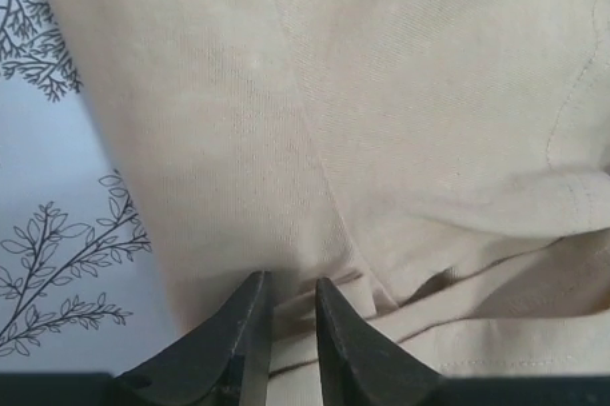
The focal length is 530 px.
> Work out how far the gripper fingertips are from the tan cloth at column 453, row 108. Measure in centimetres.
7.6
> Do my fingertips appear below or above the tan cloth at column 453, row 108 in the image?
below
